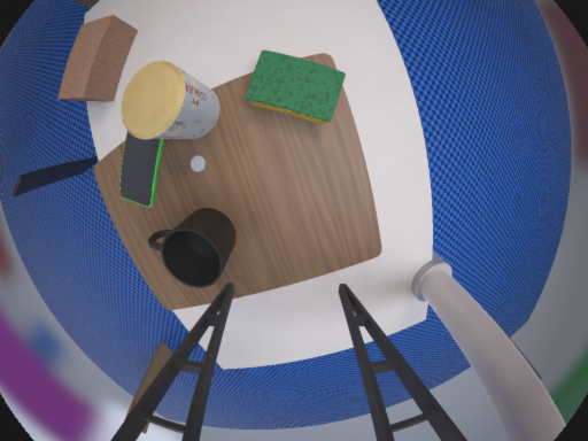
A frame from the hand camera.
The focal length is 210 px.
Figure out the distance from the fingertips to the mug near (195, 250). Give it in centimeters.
23.1
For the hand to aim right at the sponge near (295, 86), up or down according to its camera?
up
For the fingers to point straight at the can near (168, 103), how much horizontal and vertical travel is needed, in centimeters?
left 9.7; up 11.9
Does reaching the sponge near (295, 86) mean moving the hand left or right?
right
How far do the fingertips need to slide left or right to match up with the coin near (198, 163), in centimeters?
left 11.8
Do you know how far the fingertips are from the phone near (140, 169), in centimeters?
27.8
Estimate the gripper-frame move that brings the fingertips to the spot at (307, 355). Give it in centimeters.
right 3.8; down 34.6; forward 16.4
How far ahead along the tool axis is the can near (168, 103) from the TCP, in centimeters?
7.0
